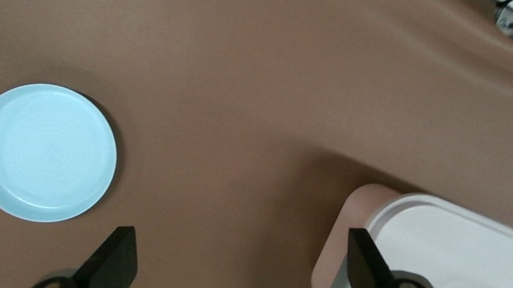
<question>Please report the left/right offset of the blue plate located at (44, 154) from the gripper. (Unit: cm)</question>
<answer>29.0 cm to the left</answer>
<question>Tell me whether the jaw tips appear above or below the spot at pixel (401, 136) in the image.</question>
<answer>below</answer>
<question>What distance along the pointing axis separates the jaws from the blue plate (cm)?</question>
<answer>about 31.9 cm</answer>
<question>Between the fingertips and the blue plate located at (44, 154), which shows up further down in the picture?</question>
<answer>the fingertips</answer>
